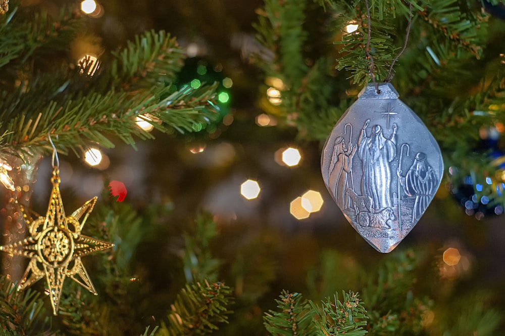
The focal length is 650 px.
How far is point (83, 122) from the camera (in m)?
0.330
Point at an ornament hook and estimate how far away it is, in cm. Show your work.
Pixel: (54, 152)
Endpoints: (49, 130), (57, 167)
Apparent size = √((57 − 49)² + (167 − 130)²) = 38 px
True size ≈ 2.1 cm
Distance = focal length × true size / apparent size = 650 × 2.1 / 38 = 35.9 cm
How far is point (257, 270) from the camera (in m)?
0.423
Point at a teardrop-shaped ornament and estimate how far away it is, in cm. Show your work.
Pixel: (382, 166)
Endpoints: (374, 84), (388, 251)
Apparent size = √((388 − 374)² + (251 − 84)²) = 168 px
True size ≈ 8.1 cm
Distance = focal length × true size / apparent size = 650 × 8.1 / 168 = 31.3 cm
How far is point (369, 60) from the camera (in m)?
0.313
